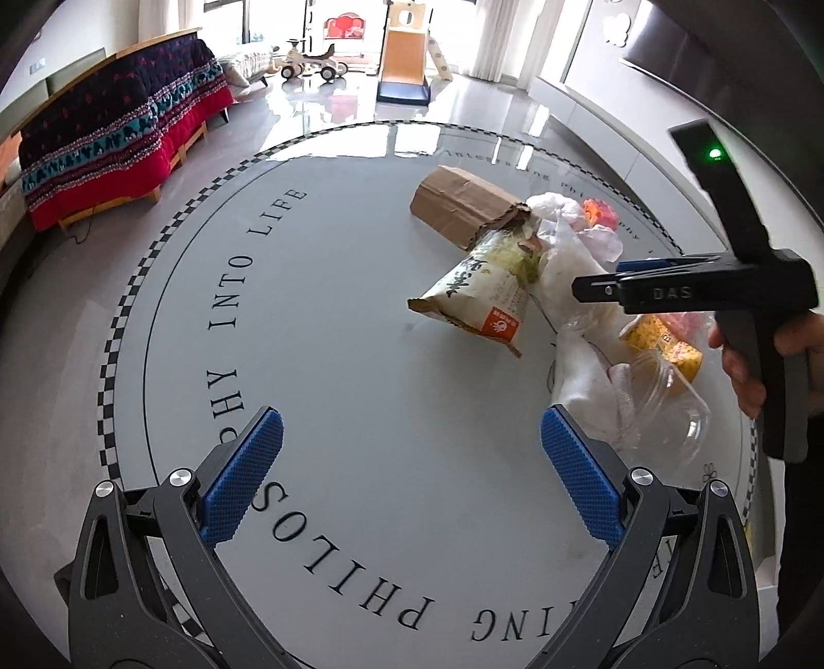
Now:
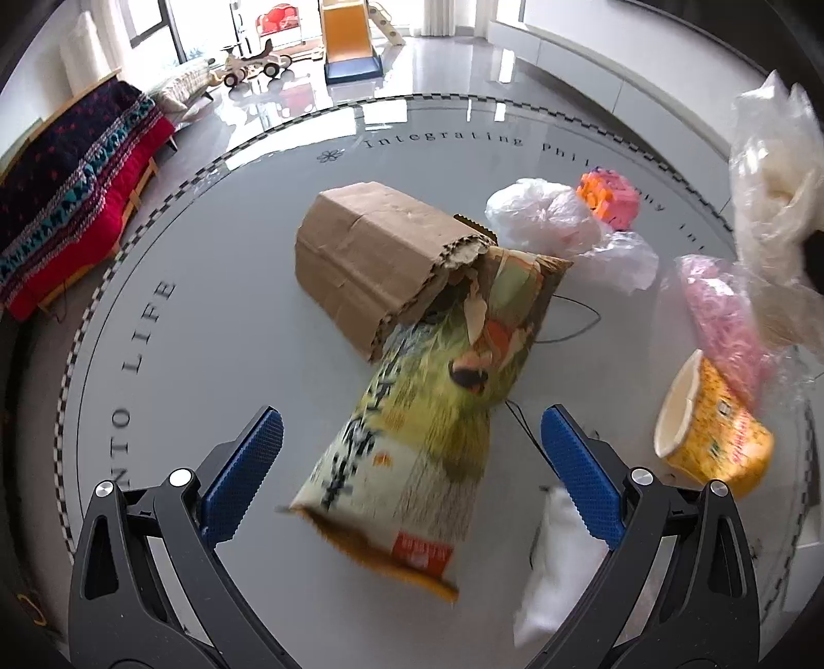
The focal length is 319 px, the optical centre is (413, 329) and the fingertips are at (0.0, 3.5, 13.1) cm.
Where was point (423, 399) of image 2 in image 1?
[506, 251]
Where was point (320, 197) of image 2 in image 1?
[440, 168]
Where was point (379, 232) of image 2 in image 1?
[481, 188]
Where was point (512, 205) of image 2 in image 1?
[542, 203]
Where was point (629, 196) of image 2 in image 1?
[612, 216]
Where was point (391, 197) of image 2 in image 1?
[478, 179]
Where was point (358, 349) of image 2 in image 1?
[459, 244]
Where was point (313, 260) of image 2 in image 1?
[434, 198]
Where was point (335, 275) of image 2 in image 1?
[449, 206]
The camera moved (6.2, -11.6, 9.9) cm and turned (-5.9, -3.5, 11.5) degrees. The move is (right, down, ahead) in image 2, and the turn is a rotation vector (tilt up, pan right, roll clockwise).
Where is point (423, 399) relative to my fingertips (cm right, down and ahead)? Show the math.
Match in image 1: (506, 251)
Lens distortion: small
With the camera's turn undone = (506, 251) rotated by (5.9, 3.5, -11.5) degrees = (509, 193)
Shift in y = 193 - 399 = -206 px
Pixels from centre = 193 - 329 = -136 px
Depth = (focal length * move down - pixels from centre * move ahead) / shift = (319 * (-11.6) - (-136) * 9.9) / (-206) = (-3700.4 - (-1346.4)) / (-206) = -2354 / (-206) = 11.4 cm
Right of the camera = (x - centre x) * depth / focal length = (423 - 413) * 11.4 / 319 = 0.4 cm
Down from the camera = (y - centre y) * depth / focal length = (399 - 329) * 11.4 / 319 = 2.5 cm
From the fingertips = (right, down, depth) - fingertips = (0.4, 2.5, 11.4) - (0.0, 3.5, 13.1) = (0.4, -1.0, -1.7) cm
Between the fingers? maybe
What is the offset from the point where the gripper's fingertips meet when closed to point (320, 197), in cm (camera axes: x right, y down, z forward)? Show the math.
Match in image 1: (440, 168)
Lens distortion: too large to triangulate
Estimated depth ≈ 15.7 cm
Right of the camera ≈ -5.0 cm
Down from the camera ≈ -7.2 cm
From the fingertips = (right, down, depth) - fingertips = (-5.0, -7.2, 15.7) - (0.0, 3.5, 13.1) = (-5.0, -10.7, 2.6) cm
Between the fingers? no
